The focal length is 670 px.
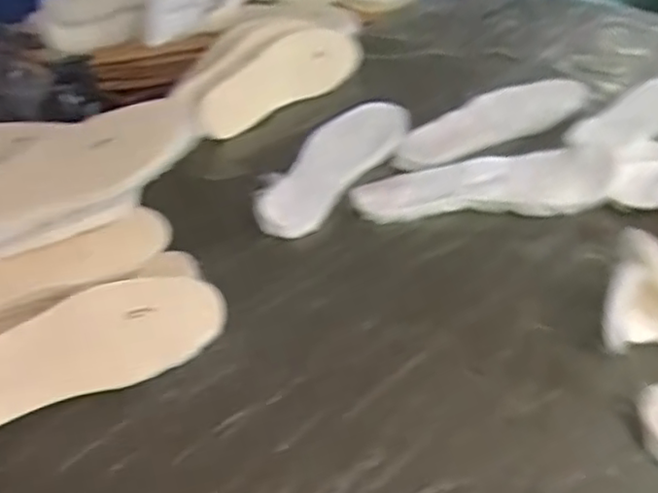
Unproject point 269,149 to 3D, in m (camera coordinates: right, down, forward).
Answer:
(-0.077, -0.126, 0.878)

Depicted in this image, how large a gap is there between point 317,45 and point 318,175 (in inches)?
11.85

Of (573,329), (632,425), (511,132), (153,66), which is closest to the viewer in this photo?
(632,425)

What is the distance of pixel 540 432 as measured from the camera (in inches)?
19.73

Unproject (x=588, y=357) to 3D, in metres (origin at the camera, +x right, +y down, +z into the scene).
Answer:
(0.211, 0.090, 0.546)

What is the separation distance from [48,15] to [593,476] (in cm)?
93.6

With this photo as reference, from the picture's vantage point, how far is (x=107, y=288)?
1.898 ft

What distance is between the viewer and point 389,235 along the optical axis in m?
0.696

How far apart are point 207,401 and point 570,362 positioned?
295mm

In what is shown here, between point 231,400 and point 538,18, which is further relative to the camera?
point 538,18

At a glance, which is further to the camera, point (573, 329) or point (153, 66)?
point (153, 66)

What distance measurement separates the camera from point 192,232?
2.484 feet

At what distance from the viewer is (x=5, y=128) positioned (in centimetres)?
66.8

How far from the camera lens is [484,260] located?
65.0cm

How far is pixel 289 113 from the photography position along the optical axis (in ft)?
2.991

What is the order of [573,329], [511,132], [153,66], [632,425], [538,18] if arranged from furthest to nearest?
[538,18]
[153,66]
[511,132]
[573,329]
[632,425]

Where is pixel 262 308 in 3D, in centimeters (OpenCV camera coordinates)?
(-6.3, 5.8, 63.7)

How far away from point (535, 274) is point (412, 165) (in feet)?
0.693

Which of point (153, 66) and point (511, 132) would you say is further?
point (153, 66)

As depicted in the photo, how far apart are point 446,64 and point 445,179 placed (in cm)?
32.0

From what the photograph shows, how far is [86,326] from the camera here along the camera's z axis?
0.557m

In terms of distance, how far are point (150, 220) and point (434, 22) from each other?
679 mm

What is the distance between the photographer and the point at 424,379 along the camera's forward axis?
1.793 feet
